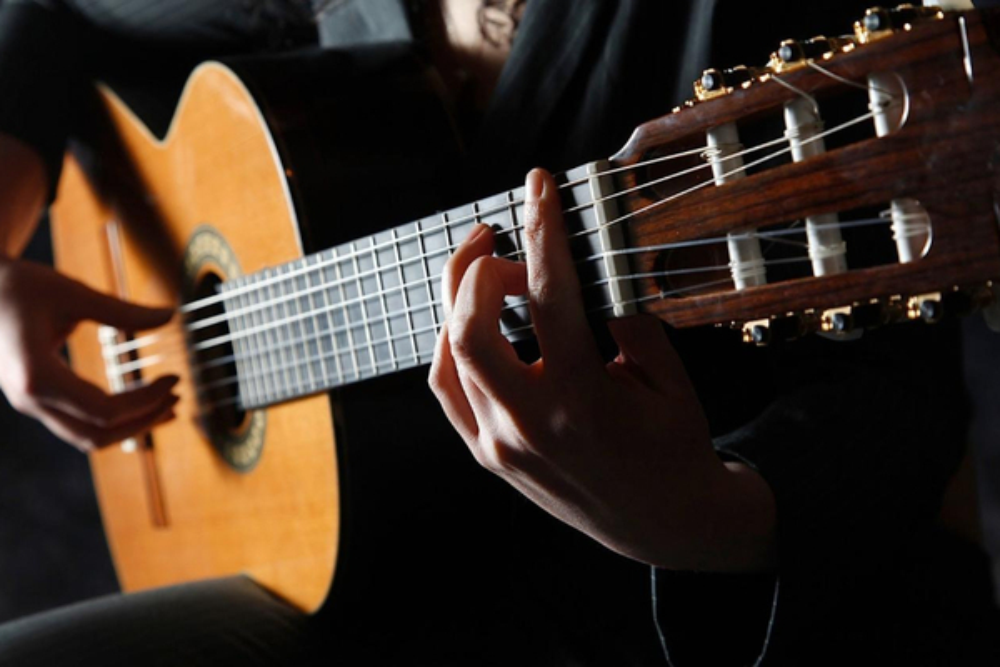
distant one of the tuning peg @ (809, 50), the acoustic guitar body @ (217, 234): acoustic guitar body
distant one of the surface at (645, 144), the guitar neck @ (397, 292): guitar neck @ (397, 292)
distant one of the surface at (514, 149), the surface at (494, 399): surface at (514, 149)
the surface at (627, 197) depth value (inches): 21.8
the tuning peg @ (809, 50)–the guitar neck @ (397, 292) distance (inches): 8.2
